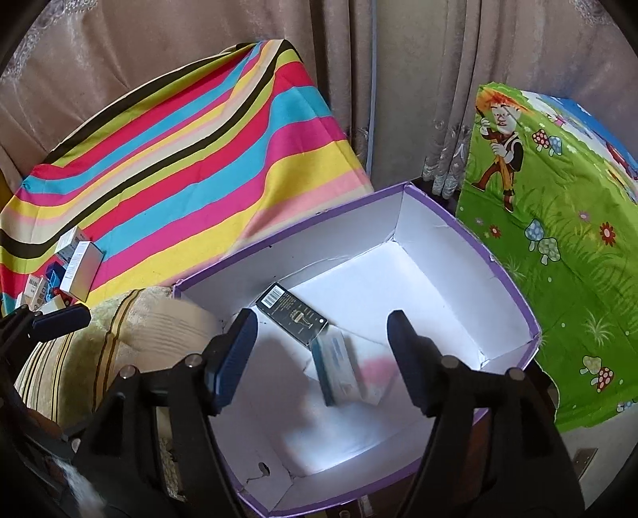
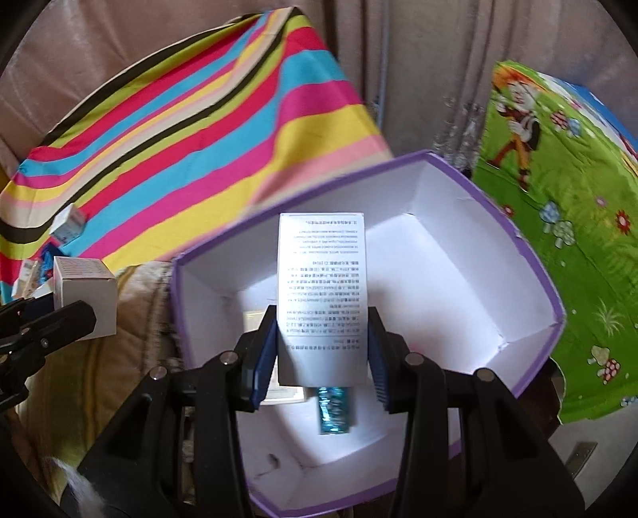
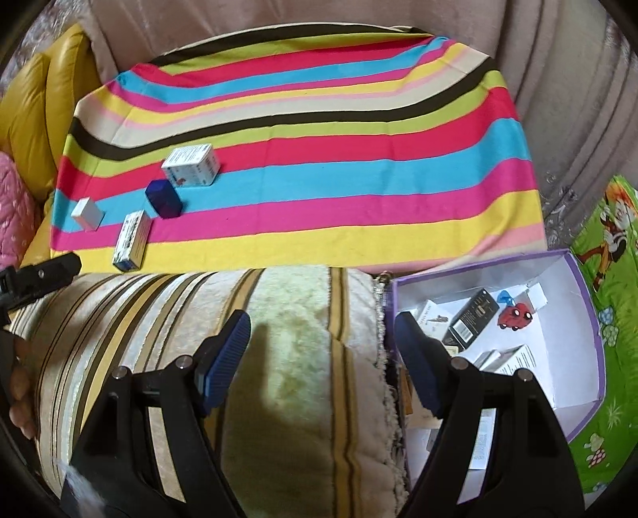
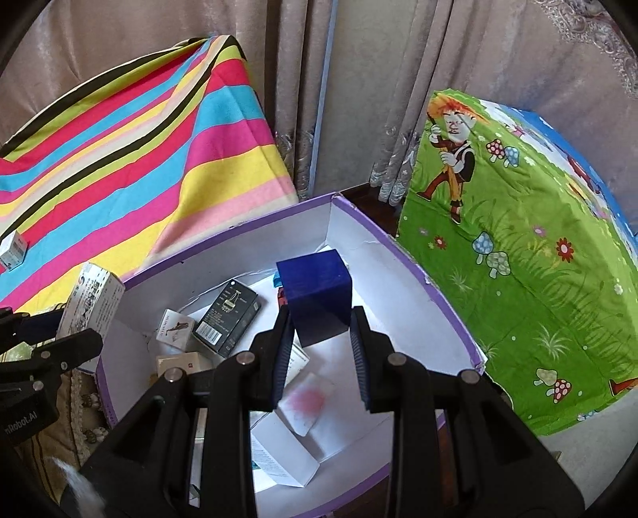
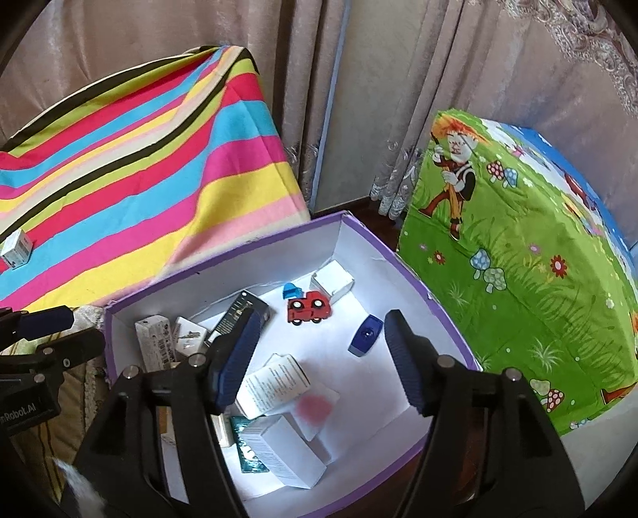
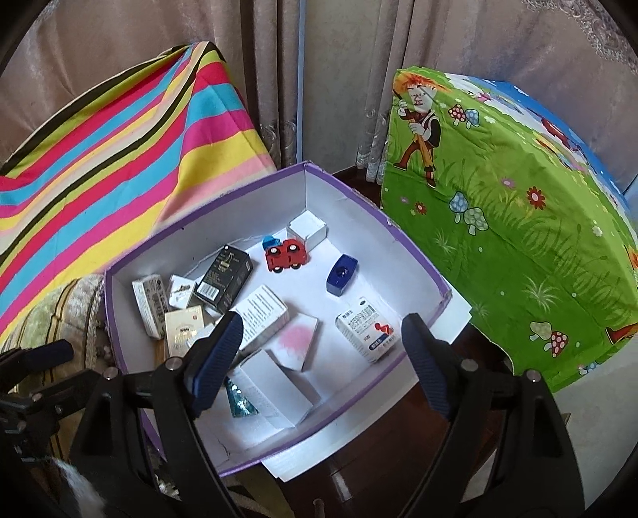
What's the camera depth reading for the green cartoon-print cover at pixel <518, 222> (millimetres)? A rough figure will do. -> 320
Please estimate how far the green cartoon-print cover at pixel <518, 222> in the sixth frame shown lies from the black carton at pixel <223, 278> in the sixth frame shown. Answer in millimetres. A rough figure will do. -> 465
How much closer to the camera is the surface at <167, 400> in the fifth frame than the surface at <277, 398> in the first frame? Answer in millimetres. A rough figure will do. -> 181
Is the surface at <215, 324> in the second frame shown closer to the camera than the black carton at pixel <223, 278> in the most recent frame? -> Yes
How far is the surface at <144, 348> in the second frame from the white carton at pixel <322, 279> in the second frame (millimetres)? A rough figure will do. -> 140
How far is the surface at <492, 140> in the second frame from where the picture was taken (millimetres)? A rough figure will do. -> 374
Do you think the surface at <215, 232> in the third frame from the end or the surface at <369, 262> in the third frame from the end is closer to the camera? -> surface at <215, 232> in the third frame from the end
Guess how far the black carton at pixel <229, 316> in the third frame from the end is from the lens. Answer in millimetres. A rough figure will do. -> 243
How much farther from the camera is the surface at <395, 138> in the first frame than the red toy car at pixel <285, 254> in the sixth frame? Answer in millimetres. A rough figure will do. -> 472
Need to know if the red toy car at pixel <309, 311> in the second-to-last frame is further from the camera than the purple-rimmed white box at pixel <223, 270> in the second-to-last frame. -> Yes
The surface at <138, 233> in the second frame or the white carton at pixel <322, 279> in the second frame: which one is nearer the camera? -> white carton at pixel <322, 279> in the second frame
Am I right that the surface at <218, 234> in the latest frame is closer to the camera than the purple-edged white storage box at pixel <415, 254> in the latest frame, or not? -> No
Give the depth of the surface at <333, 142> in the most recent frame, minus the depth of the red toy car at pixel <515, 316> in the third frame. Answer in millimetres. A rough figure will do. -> 677
